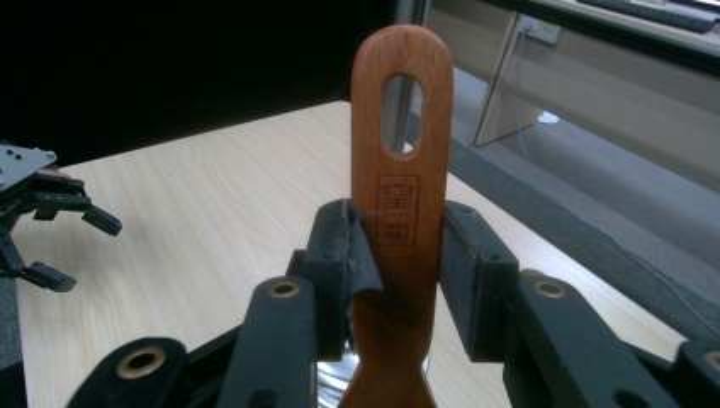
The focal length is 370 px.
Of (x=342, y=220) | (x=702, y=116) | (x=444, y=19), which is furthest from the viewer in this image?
(x=444, y=19)

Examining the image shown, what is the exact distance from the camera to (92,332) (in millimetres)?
370

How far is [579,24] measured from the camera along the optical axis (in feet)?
3.436

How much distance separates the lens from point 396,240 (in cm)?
9.5

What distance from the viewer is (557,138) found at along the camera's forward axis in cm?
240.5

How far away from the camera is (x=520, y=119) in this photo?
2321 millimetres

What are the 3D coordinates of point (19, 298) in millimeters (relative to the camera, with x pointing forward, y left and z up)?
(391, 362, -101)

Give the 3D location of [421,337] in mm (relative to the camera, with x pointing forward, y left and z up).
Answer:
(101, -17, -36)

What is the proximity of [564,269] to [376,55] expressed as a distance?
1.627ft

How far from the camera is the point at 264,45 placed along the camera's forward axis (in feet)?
3.356

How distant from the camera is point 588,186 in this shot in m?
2.040

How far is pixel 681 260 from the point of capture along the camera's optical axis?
5.487 ft

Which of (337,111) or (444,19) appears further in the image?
(444,19)

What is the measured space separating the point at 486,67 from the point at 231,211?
1831 millimetres

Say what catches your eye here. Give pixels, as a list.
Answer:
- slotted handle (403, 135)

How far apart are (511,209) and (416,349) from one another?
188.4cm

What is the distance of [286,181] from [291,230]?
0.106 metres

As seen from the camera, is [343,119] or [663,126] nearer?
[343,119]
